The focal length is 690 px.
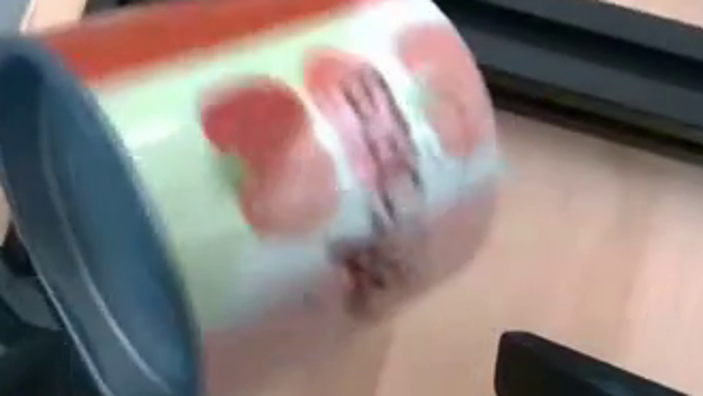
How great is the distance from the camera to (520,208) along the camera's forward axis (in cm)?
16.4

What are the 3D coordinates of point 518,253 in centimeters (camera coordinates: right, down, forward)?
(3.6, 1.3, 16.3)

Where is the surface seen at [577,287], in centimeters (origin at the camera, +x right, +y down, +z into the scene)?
(4.8, 2.0, 16.2)

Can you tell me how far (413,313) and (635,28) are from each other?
0.237ft

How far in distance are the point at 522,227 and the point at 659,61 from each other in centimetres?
4.2

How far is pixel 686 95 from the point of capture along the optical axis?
0.490ft

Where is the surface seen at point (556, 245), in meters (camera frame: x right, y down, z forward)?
(0.044, 0.011, 0.163)

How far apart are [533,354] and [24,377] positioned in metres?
0.07

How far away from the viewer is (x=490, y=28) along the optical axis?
15.1 centimetres

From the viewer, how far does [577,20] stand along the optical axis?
0.487ft

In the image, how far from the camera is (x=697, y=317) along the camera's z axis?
163mm

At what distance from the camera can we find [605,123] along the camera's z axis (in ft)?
0.54

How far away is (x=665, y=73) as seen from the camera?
15.3cm

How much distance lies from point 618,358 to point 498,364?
0.06 m

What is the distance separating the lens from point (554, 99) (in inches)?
5.95

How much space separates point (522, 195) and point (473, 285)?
2.3cm

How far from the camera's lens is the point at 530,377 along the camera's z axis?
0.336 ft
